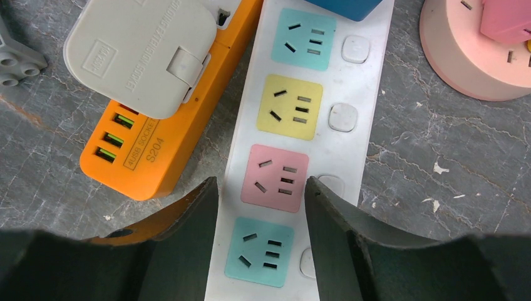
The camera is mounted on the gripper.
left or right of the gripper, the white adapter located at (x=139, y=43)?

Left

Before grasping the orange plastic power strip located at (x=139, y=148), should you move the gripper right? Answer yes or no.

No

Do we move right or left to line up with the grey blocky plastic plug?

Left

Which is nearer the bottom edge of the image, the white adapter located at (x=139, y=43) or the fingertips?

The fingertips

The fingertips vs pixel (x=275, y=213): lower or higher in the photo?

Higher

